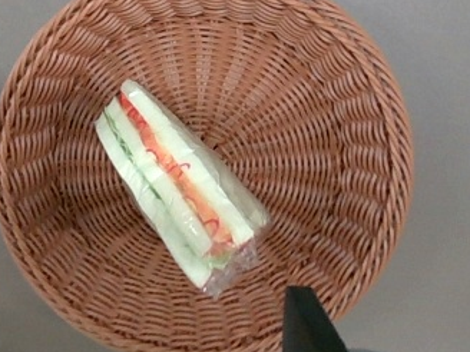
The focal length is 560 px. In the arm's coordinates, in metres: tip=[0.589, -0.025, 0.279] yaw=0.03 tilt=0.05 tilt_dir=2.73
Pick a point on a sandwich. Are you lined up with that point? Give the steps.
Sandwich: pixel (175, 185)
Going straight down, the gripper lands at: (159, 154)
Error right in the image ≈ 0.012 m
Error up in the image ≈ -0.016 m
Image right, in the arm's axes = (cos(yaw), sin(yaw)) = (cos(0.03), sin(0.03)) = (1.000, 0.030)
Image up, in the arm's axes = (-sin(yaw), cos(yaw)) = (-0.030, 1.000)
Move = error right · image right + error up · image up = 0.012 · (1.000, 0.030) + (-0.016) · (-0.030, 1.000) = (0.012, -0.016) m
Target = tip + move = (0.589, -0.025) + (0.012, -0.016) = (0.601, -0.041) m
Length of the move = √(0.012² + (-0.016)²) = 0.02000 m
Lined up (within 0.02 m)? 0.02000 ≥ 0.02, so no
